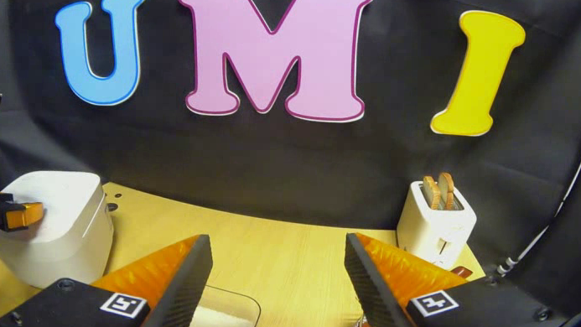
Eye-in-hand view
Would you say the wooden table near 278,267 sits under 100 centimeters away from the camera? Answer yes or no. Yes
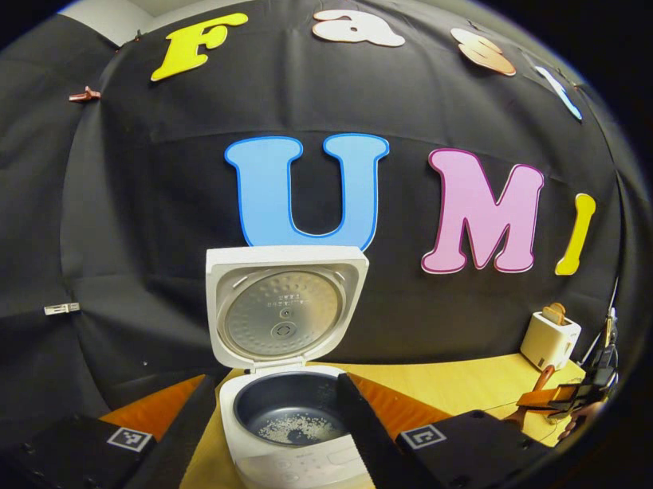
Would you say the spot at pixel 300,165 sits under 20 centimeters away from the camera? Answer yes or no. No
